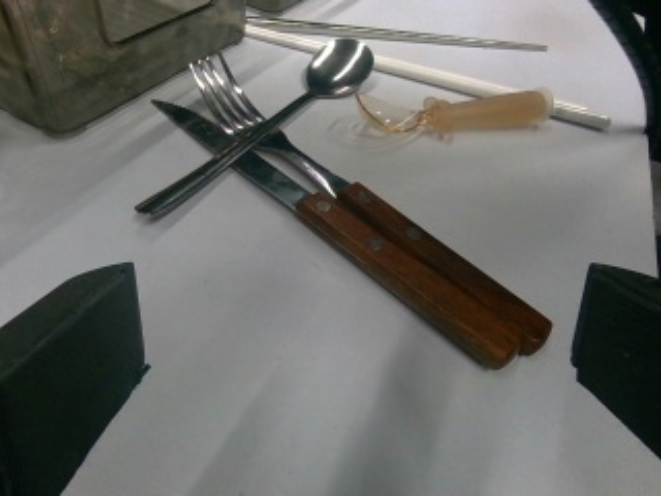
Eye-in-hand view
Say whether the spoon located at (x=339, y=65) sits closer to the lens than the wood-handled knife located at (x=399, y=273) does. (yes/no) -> No.
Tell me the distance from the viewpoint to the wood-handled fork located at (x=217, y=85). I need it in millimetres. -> 229 mm.
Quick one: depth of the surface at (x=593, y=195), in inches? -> 9.4 in.
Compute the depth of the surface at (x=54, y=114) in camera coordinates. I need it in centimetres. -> 19.2 cm.
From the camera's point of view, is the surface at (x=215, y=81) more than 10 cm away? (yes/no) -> Yes.
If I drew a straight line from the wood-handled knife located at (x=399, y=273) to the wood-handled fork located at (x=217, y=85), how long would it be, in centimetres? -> 14.1 cm.
